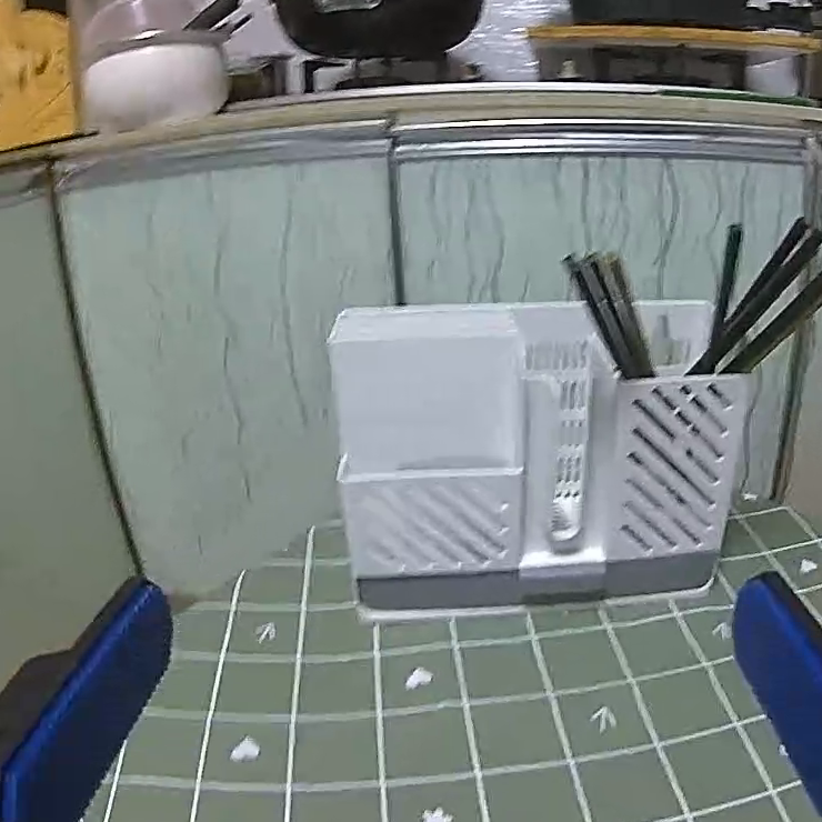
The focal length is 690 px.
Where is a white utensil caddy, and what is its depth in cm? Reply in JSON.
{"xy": [550, 477], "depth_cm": 39.2}
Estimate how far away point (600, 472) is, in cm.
39.3
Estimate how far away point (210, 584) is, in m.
0.97
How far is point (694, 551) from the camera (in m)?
0.41
